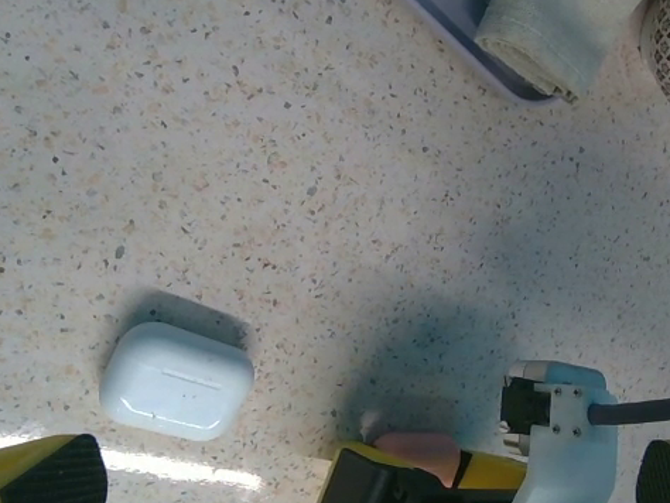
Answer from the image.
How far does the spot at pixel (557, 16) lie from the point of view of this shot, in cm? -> Approx. 23.5 centimeters.
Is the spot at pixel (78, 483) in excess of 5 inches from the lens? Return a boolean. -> False
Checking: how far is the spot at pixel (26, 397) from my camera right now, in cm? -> Approx. 22.3 centimeters.
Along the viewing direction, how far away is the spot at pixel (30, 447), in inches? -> Approx. 3.3 inches.
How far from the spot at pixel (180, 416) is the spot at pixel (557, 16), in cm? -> Approx. 23.5 centimeters.
